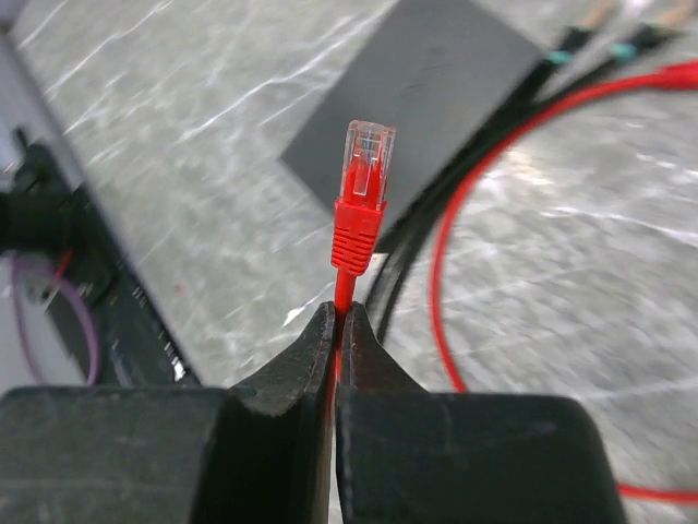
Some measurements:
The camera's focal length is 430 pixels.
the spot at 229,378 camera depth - 36 centimeters
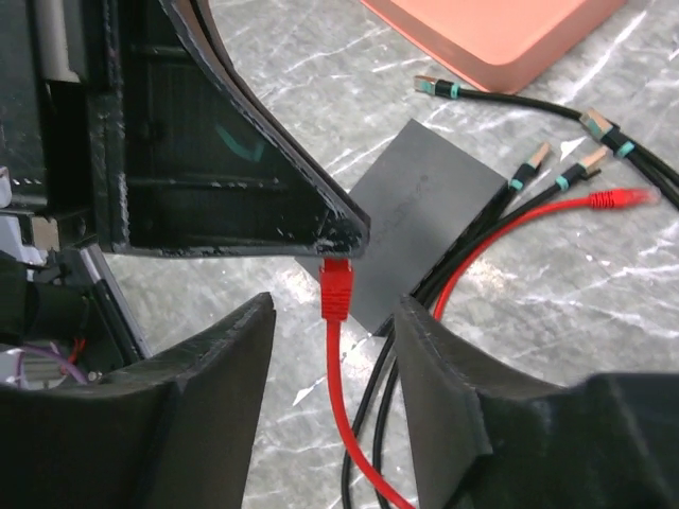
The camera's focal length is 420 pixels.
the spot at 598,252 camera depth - 30 centimeters
